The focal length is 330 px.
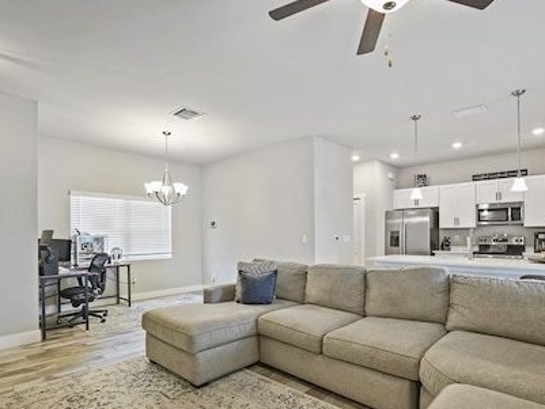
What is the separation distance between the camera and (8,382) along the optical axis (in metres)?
2.67

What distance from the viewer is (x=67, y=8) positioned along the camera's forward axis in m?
2.48

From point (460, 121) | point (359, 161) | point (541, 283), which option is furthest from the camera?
point (359, 161)

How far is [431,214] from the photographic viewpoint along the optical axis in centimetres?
668

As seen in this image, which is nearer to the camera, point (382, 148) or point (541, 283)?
point (541, 283)

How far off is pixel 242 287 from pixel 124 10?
2528mm

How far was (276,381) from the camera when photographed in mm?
2622

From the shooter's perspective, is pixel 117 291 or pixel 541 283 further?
pixel 117 291

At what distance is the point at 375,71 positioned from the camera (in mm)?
3339

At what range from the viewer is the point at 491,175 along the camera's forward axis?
250 inches

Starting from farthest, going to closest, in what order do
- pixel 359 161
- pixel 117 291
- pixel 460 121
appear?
pixel 359 161 → pixel 117 291 → pixel 460 121

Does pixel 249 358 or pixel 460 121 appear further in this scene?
pixel 460 121

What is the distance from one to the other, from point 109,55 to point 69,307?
13.3 feet

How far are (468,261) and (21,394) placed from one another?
454 cm

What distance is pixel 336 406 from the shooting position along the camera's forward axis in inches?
86.8

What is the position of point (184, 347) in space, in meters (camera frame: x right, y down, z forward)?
(-0.72, 1.18, 2.57)

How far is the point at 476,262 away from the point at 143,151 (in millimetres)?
5654

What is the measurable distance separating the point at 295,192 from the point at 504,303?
11.6 feet

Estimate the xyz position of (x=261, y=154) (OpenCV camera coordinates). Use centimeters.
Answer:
(-19, -86, 604)

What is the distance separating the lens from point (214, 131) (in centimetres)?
504

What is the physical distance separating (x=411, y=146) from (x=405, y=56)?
3.16m

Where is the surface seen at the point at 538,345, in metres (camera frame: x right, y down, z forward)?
(1.72, 0.92, 1.99)

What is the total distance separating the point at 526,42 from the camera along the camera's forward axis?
9.26 feet
